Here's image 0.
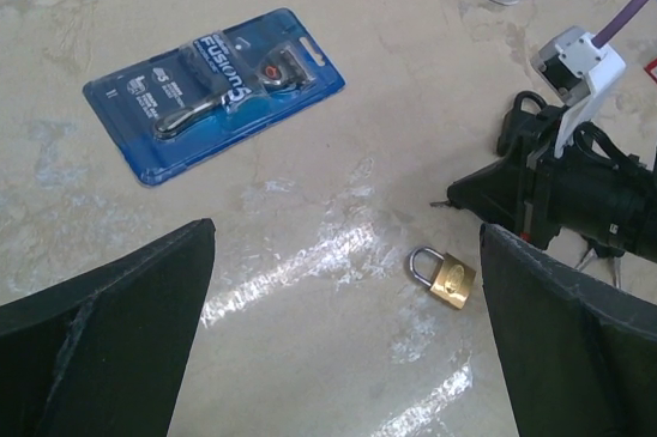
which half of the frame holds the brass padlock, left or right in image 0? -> right
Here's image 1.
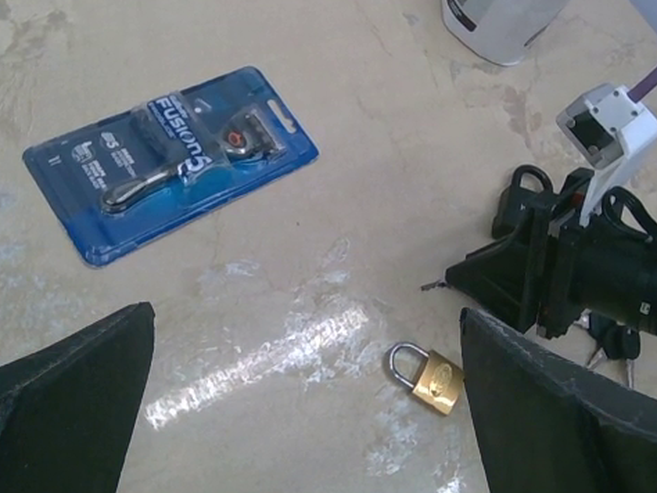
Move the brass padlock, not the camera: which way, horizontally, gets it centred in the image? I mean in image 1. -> left
